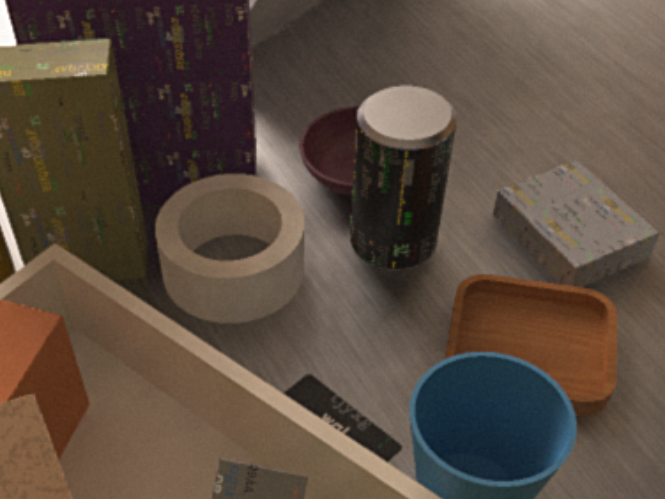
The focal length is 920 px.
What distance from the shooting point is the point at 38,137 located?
589 mm

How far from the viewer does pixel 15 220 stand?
63.6 centimetres

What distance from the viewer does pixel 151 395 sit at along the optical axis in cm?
61.0

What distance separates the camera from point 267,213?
0.697m
